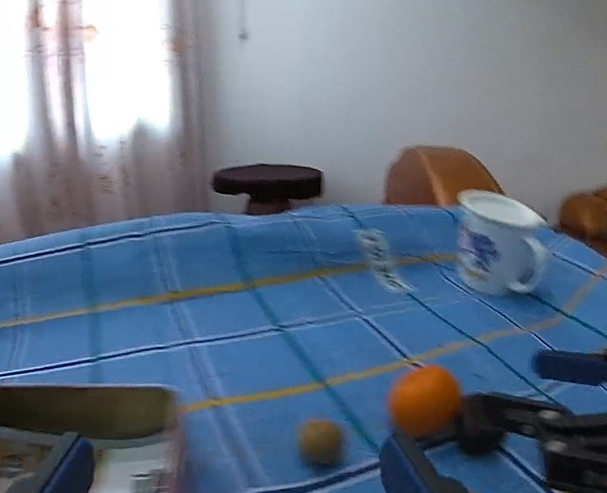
Prompt: Can you see whether pixel 435,251 or the dark stool located at 267,183 is farther from the camera?
Response: Between pixel 435,251 and the dark stool located at 267,183, the object deeper in the scene is the dark stool located at 267,183.

Prompt: How far does the camera sit from the small fruit located at 320,440?
Response: The small fruit located at 320,440 has a depth from the camera of 198 mm.

Prompt: Estimate the real-world distance between the dark stool located at 267,183 and the tin box located at 61,396.
Response: The distance separating the dark stool located at 267,183 and the tin box located at 61,396 is roughly 1908 mm.

Prompt: Need depth of the tin box located at 61,396 from the camera.
Response: The camera is separated from the tin box located at 61,396 by 181 mm.

Prompt: is pixel 552,436 closer than 58 mm to the camera
True or false?
Response: False.

